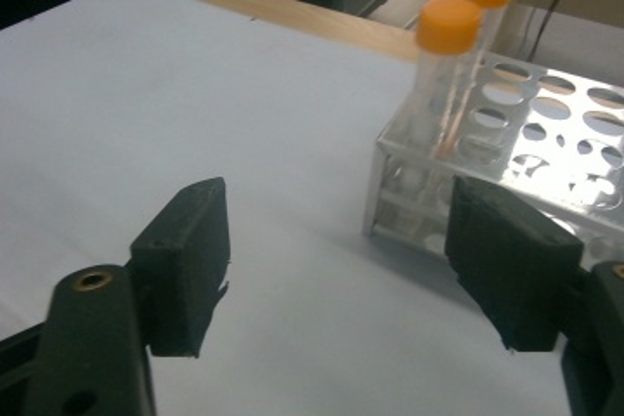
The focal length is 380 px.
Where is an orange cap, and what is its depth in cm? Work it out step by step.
Position in the image: (437, 42)
Edge pixels: (418, 27), (477, 27)
Span in the image = 477 − 418 = 59 px
Physical span ≈ 1.9 cm
Depth = focal length × physical span ÷ span in the image = 380 × 1.9 ÷ 59 = 12.2 cm
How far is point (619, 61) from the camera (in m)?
1.653
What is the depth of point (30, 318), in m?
0.190
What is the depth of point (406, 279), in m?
0.205
